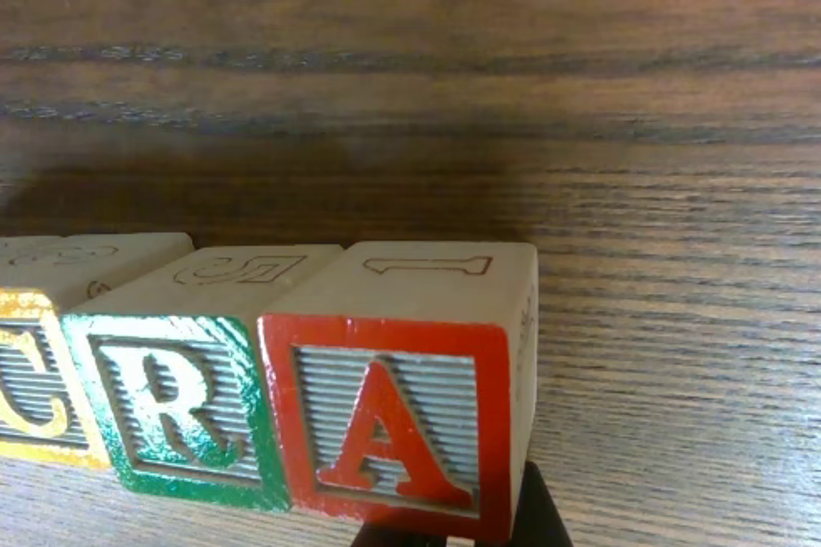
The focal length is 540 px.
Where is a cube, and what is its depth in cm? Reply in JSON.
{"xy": [163, 343], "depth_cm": 7.1}
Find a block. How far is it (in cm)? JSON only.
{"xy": [402, 335], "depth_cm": 6.1}
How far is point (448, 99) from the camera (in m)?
0.079
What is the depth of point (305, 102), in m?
0.085
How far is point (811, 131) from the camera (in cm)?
6.8
